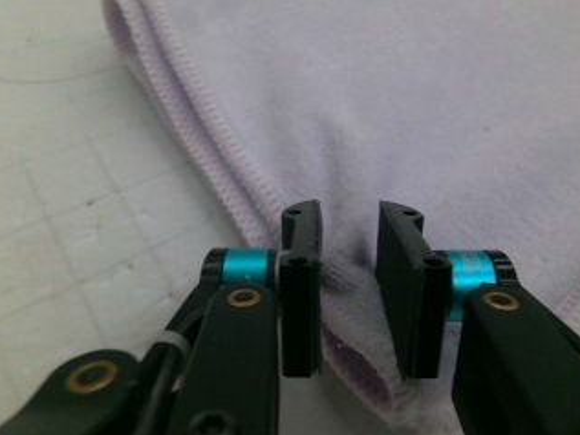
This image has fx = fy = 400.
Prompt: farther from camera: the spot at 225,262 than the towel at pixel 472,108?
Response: no

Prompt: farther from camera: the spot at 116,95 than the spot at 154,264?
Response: yes

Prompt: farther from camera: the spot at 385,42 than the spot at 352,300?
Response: yes

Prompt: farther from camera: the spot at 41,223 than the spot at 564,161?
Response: no

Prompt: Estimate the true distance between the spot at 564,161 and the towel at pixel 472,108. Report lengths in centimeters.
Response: 4.1 centimetres

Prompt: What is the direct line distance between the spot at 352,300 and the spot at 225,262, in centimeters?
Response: 3.1 centimetres

